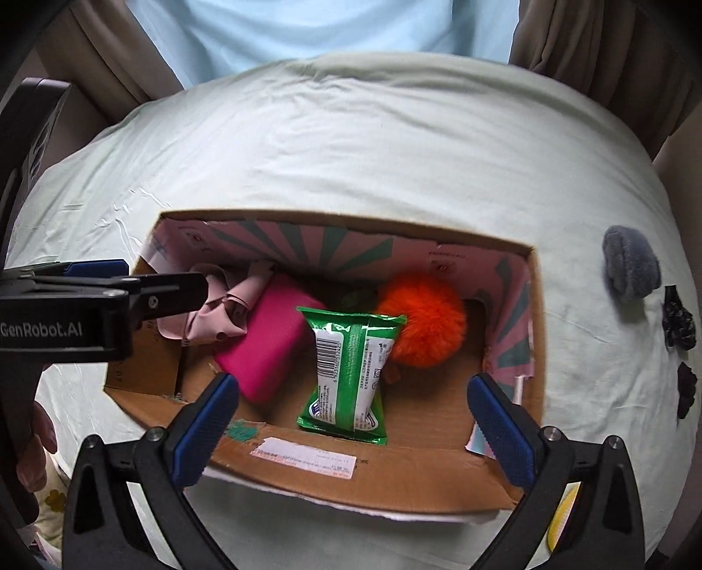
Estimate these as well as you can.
Q: camera distance: pixel column 486, row 343 less than pixel column 155, row 206?
A: yep
Q: How far into the scene is pixel column 366, row 153, counting from the camera?
A: Depth: 31.4 centimeters.
Q: How far is pixel column 155, row 206 from pixel column 366, row 153?
A: Best guess: 35.0 centimeters.
Q: Can you estimate how far pixel column 166, row 366 is from pixel column 486, row 343?
A: ~30.1 centimeters
Q: how far away is pixel column 260, row 319 from the camera in this shot
A: About 20.9 centimeters.
